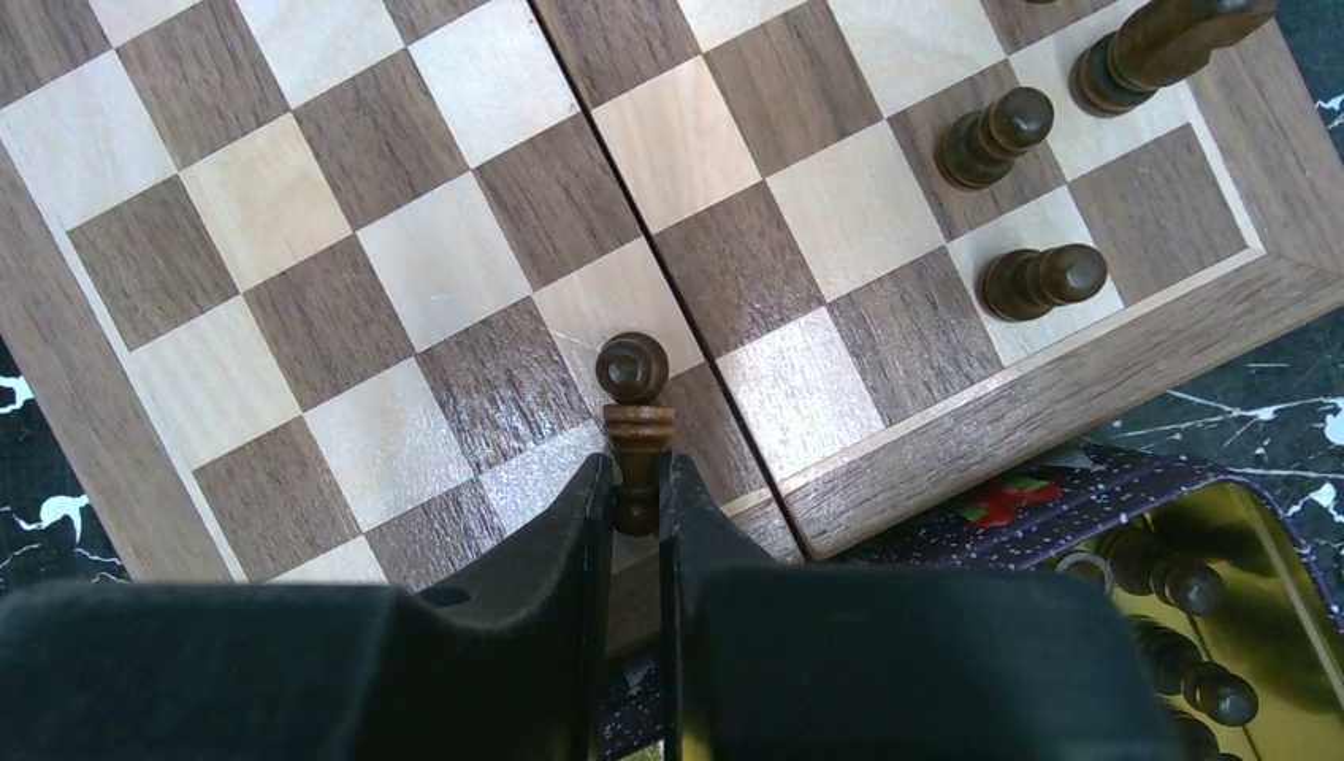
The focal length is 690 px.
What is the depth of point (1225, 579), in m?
0.15
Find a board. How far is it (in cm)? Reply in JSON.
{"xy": [772, 103], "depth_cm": 15.0}
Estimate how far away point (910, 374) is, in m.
0.15
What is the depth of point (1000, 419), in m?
0.15
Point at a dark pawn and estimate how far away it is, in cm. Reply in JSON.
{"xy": [996, 133], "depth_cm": 12.8}
